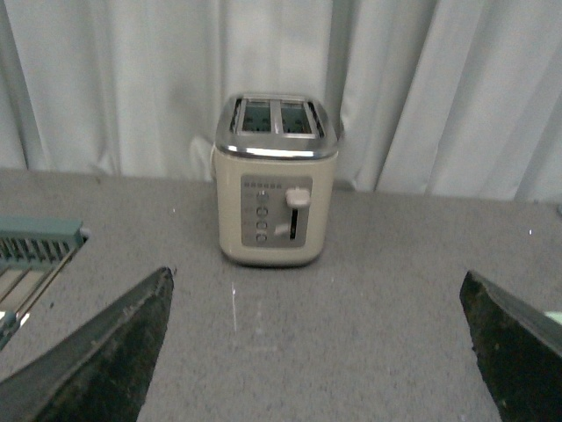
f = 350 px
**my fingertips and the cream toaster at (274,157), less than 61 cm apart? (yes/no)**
Yes.

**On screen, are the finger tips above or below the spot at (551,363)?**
Above.

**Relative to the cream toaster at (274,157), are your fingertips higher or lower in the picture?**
Lower.

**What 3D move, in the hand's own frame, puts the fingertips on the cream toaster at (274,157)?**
Left: 1.7 cm / down: 7.4 cm / forward: 29.7 cm.

